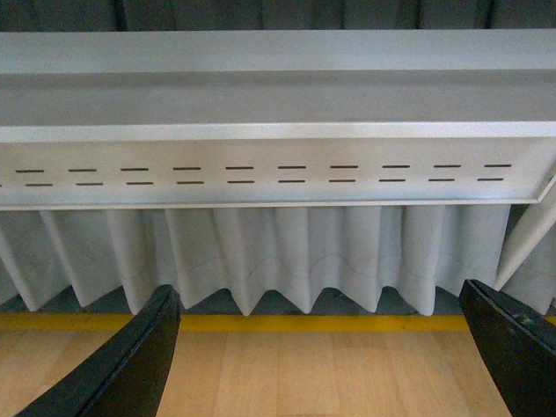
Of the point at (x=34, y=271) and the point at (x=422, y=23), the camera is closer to the point at (x=422, y=23).
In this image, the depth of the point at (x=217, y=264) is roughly seven hundred eighty-two millimetres.
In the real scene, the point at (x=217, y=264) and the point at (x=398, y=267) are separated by four hundred four millimetres, point to point.
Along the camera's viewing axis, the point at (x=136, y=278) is seven hundred thirty millimetres out.
